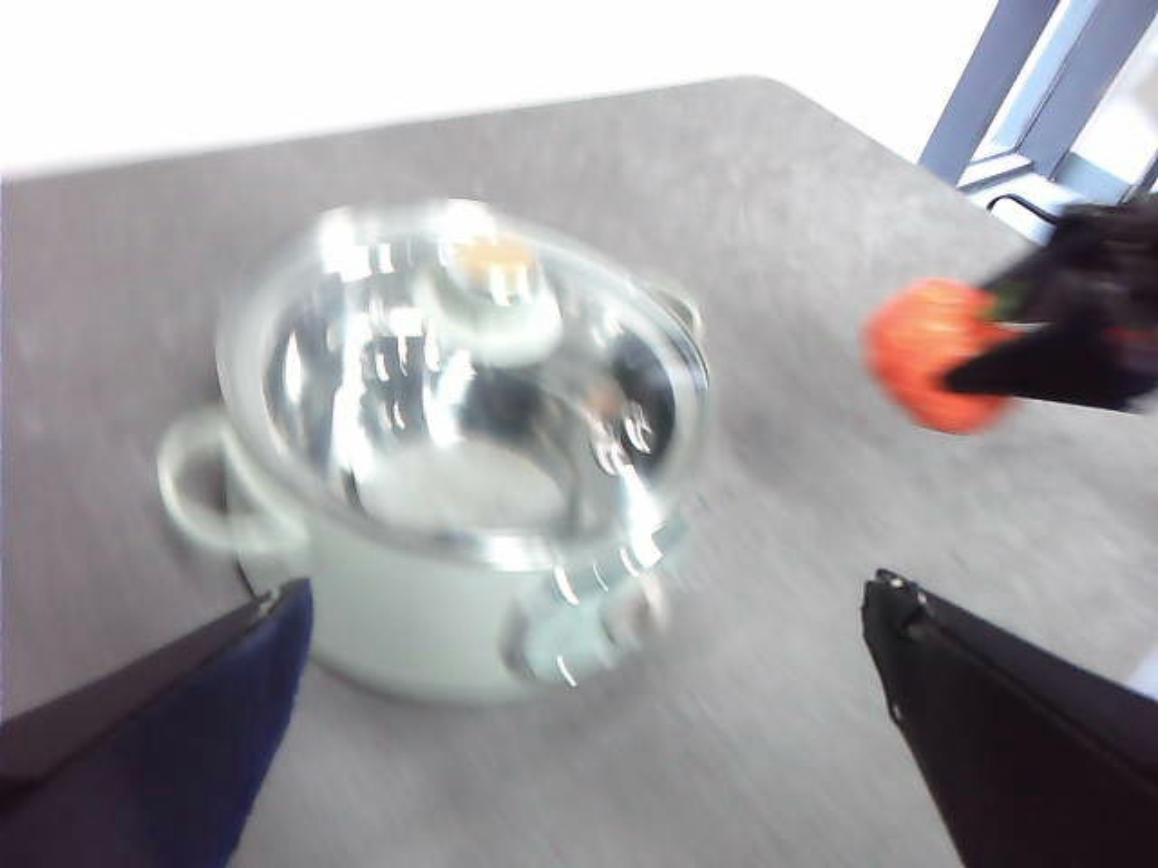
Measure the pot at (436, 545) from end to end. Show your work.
Real size ≈ 22.6 cm
Edges: (216, 354), (674, 549)
Size in the image = sqrt((674 - 216)^2 + (549 - 354)^2) = 498 px
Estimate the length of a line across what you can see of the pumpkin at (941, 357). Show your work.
Real size ≈ 6.1 cm
Edges: (897, 402), (986, 314)
Size in the image = sqrt((986 - 897)^2 + (402 - 314)^2) = 125 px
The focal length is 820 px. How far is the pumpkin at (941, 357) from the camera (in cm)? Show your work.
Depth = focal length * real size / size in the image = 820 * 6.1 / 125 = 40.0 cm
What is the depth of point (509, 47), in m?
0.901
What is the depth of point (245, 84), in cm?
73.6
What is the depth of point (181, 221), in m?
0.657
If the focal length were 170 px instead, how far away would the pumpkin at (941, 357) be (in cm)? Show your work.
Depth = focal length * real size / size in the image = 170 * 6.1 / 125 = 8.3 cm
